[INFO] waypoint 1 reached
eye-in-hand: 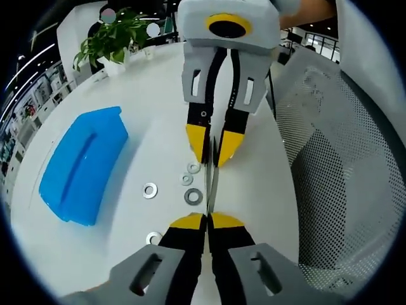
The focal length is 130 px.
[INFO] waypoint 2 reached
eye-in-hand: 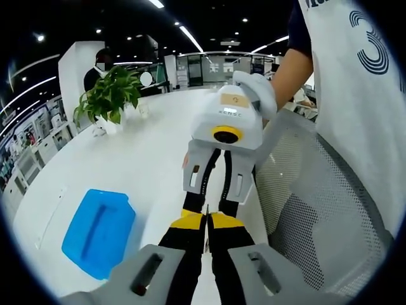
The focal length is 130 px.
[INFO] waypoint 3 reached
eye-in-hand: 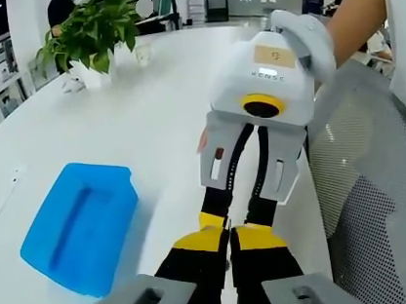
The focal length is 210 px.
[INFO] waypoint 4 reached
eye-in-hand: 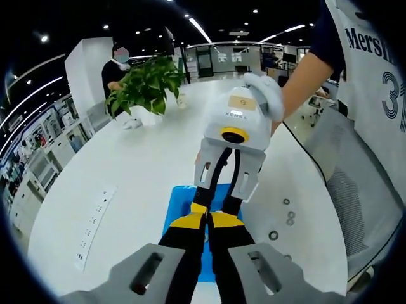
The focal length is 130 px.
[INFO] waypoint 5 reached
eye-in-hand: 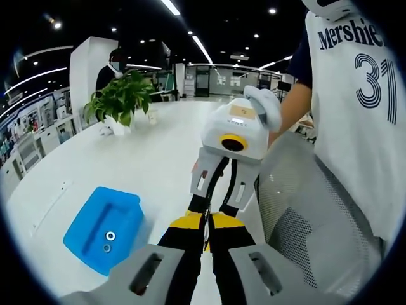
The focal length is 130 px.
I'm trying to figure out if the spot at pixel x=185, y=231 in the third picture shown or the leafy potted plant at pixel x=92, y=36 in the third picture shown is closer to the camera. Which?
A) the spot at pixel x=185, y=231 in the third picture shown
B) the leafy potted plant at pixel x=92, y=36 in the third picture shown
A)
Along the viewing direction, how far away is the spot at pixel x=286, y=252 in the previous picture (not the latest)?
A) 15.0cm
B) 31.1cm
A)
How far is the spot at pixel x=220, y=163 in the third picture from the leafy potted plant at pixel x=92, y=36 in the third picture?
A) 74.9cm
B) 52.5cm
B)
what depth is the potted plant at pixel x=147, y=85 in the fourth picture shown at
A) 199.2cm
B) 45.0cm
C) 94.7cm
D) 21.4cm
B)
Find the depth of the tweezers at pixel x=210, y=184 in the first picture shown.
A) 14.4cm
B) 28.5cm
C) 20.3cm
A)
